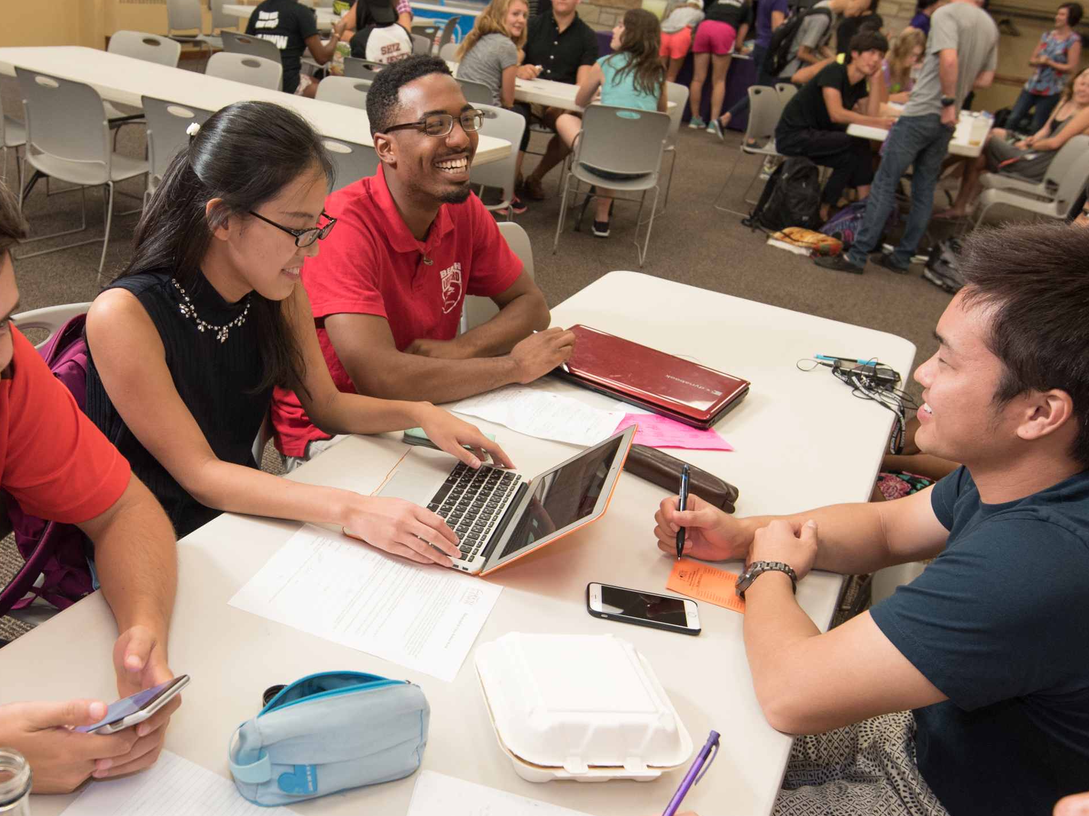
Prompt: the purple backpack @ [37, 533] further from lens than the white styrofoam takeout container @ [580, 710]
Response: yes

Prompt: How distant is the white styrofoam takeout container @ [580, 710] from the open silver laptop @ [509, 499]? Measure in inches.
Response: Roughly 18.2 inches.

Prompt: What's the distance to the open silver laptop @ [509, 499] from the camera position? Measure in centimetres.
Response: 153.9 centimetres, roughly.

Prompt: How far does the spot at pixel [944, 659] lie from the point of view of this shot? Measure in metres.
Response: About 1.166 metres.

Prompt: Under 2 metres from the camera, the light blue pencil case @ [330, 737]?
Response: yes

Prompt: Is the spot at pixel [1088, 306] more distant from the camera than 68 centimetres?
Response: yes

